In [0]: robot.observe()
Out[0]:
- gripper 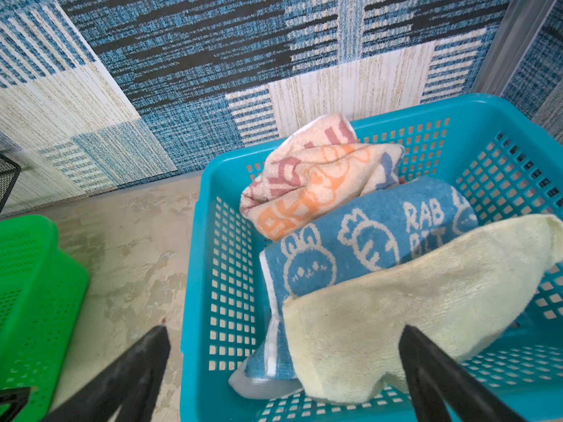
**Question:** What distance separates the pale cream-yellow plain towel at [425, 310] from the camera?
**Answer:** 0.162 meters

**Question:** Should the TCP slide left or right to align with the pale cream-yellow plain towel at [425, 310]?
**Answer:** right

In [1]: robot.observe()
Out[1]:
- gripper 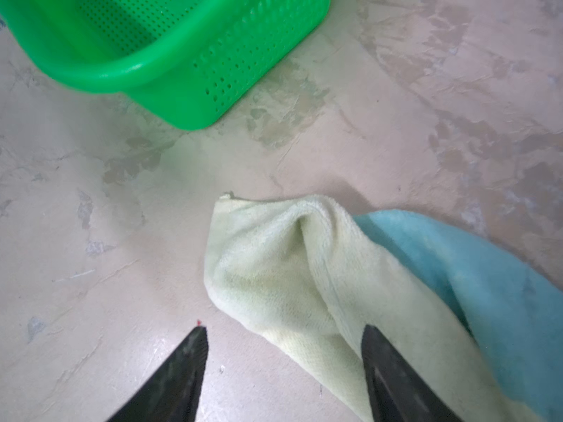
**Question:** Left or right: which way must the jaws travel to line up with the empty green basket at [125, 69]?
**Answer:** left

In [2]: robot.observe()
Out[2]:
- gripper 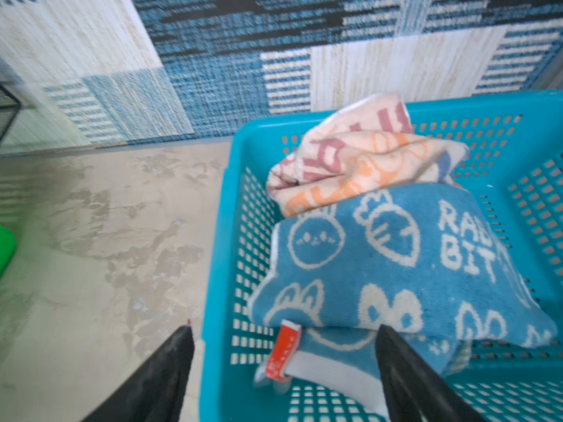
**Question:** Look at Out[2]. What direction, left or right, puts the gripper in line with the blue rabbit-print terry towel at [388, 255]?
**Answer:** right

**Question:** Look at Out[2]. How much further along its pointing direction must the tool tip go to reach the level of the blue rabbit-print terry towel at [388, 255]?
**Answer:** 0.070 meters

